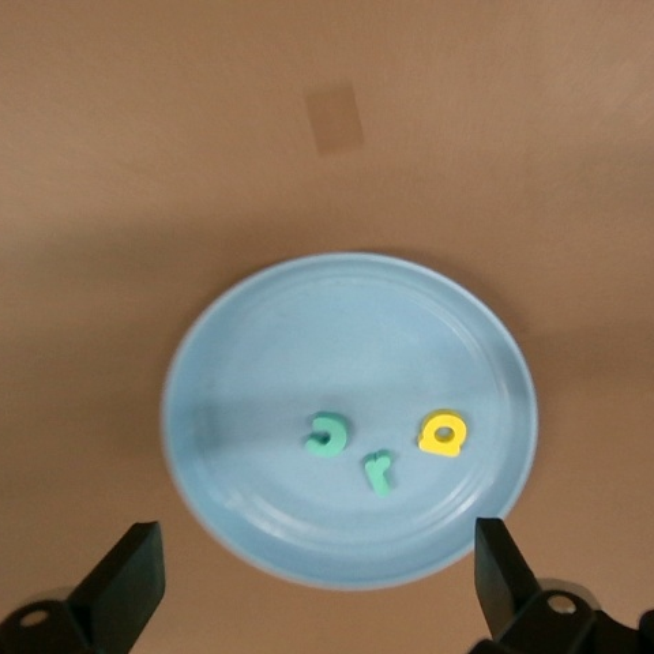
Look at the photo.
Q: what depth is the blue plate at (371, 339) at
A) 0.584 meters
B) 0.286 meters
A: B) 0.286 meters
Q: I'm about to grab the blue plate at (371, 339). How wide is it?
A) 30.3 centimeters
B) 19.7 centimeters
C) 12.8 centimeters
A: B) 19.7 centimeters
